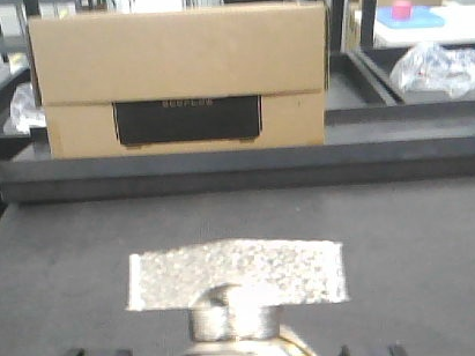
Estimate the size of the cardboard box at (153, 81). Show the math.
True size ≈ 46.1 cm
Edge pixels: (40, 88), (327, 71)
Size in pixels = √((327 − 40)² + (88 − 71)²) = 288 px
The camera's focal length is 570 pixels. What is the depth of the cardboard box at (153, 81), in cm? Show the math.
Distance = focal length × true size ÷ size in pixels = 570 × 46.1 ÷ 288 = 91.2 cm
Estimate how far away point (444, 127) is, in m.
1.221
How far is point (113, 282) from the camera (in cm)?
78.4
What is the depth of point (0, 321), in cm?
72.4
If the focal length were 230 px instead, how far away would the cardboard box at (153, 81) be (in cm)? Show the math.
Distance = focal length × true size ÷ size in pixels = 230 × 46.1 ÷ 288 = 36.8 cm
